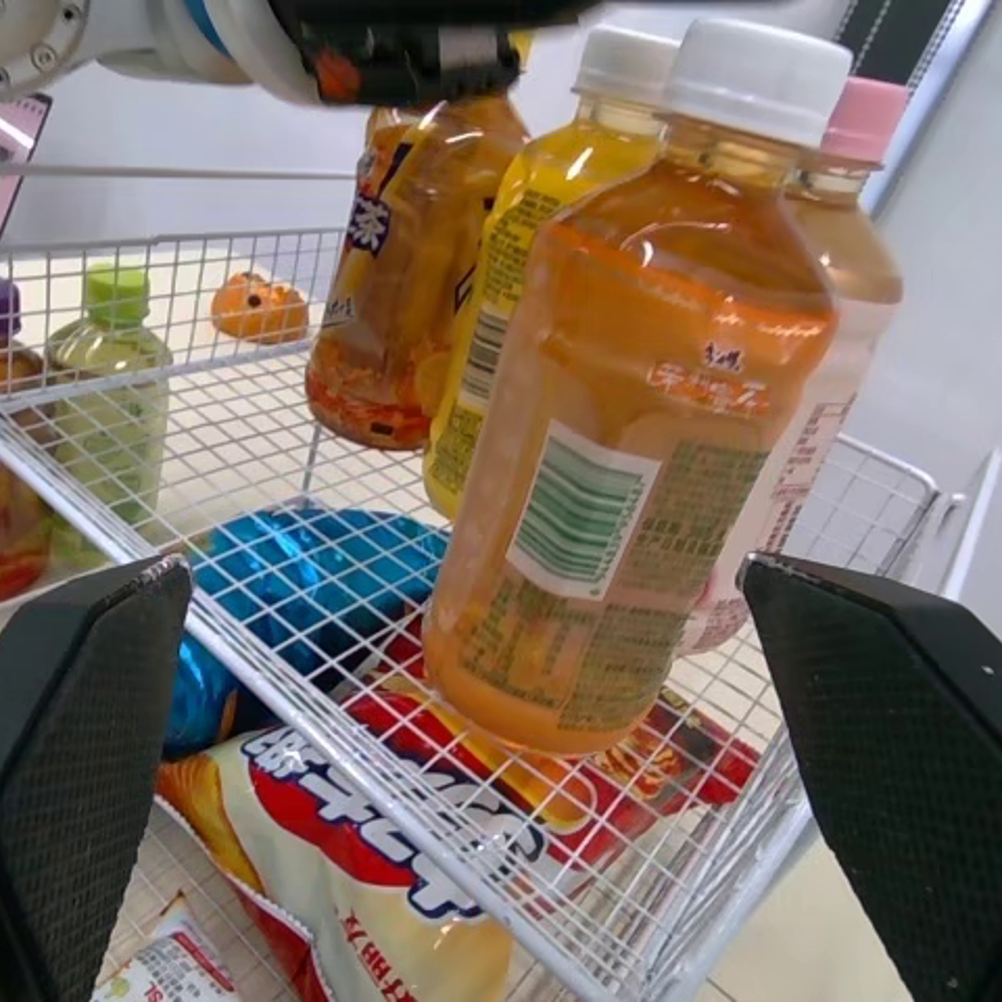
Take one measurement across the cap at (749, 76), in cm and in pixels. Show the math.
Actual size ≈ 3.0 cm
Edge pixels: (676, 57), (836, 100)
Apparent size = √((836 − 676)² + (100 − 57)²) = 166 px
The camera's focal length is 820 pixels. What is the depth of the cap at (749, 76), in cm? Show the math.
Depth = focal length × actual size ÷ apparent size = 820 × 3.0 ÷ 166 = 14.8 cm
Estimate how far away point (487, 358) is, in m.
0.26
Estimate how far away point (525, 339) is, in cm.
17.3
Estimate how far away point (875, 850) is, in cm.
7.6
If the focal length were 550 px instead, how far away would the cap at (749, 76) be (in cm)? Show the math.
Depth = focal length × actual size ÷ apparent size = 550 × 3.0 ÷ 166 = 9.9 cm
